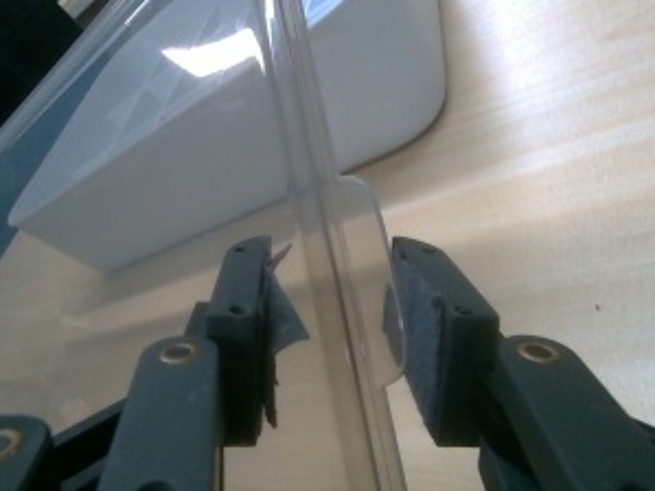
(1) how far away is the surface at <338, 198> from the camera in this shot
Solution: around 0.100 meters
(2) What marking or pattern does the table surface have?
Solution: Pale wood grain
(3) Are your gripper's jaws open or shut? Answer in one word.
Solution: Open
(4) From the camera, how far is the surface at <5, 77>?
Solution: around 1.395 meters
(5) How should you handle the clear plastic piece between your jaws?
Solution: Grip its tab gently
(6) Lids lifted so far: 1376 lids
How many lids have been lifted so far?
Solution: So far, 1376 lids have been lifted.
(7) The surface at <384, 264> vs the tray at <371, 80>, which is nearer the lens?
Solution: the surface at <384, 264>
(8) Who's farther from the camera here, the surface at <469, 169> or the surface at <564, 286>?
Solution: the surface at <469, 169>
